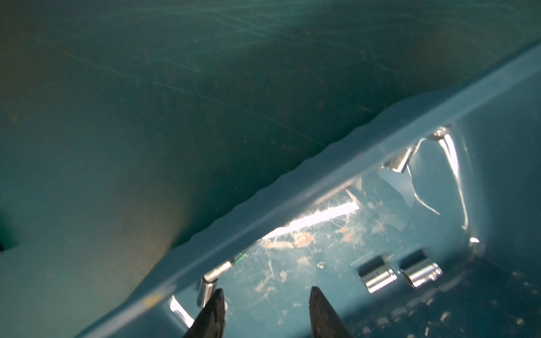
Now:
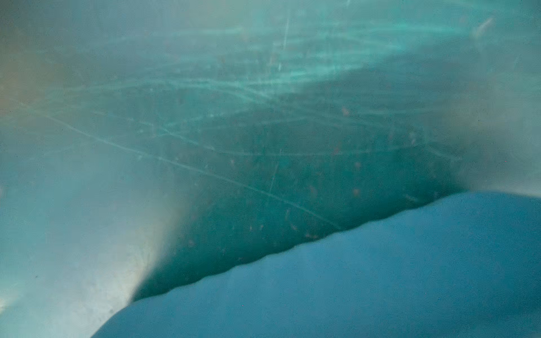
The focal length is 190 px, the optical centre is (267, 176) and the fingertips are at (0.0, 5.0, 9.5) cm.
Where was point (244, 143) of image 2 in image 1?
[225, 65]
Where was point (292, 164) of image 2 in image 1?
[267, 83]
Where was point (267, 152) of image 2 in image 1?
[245, 72]
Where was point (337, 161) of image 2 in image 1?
[303, 78]
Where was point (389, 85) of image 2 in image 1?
[341, 6]
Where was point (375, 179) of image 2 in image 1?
[335, 93]
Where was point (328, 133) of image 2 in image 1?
[294, 53]
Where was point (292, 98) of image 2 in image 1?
[263, 21]
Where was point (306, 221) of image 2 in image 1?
[282, 134]
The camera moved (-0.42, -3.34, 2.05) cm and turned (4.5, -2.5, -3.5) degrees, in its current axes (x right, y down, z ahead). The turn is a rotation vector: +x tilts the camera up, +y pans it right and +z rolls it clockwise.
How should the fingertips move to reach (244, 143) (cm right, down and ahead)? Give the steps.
Match in image 1: (225, 65)
Lens distortion: small, but non-square pixels can throw off triangulation
Depth by eye ≈ 8.1 cm
Right of the camera = (x − centre x) × depth ÷ focal length = (244 − 267) × 8.1 ÷ 190 = -1.0 cm
Down from the camera = (y − centre y) × depth ÷ focal length = (143 − 176) × 8.1 ÷ 190 = -1.4 cm
Offset = (right, down, depth) − fingertips = (-1.0, -1.4, 8.1) − (0.0, 5.0, 9.5) = (-1.0, -6.4, -1.4) cm
Would closing now pinch that exact spot? no
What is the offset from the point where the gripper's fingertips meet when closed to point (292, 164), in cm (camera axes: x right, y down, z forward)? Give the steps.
Match in image 1: (267, 83)
Lens distortion: small, but non-square pixels can throw off triangulation
Depth by eye ≈ 8.4 cm
Right of the camera = (x − centre x) × depth ÷ focal length = (292 − 267) × 8.4 ÷ 190 = 1.1 cm
Down from the camera = (y − centre y) × depth ÷ focal length = (164 − 176) × 8.4 ÷ 190 = -0.5 cm
Offset = (right, down, depth) − fingertips = (1.1, -0.5, 8.4) − (0.0, 5.0, 9.5) = (1.1, -5.5, -1.1) cm
Would closing now pinch that exact spot? no
